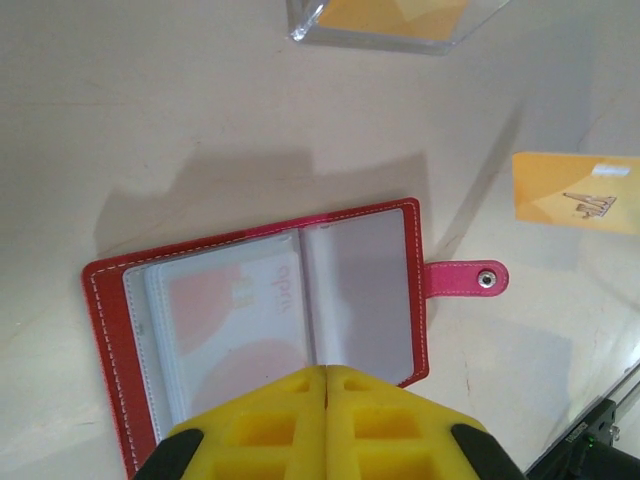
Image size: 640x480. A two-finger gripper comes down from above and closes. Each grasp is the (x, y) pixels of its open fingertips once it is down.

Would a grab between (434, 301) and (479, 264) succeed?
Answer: Yes

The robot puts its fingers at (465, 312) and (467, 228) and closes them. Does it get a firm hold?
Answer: Yes

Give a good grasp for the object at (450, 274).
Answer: [[450, 242], [455, 309]]

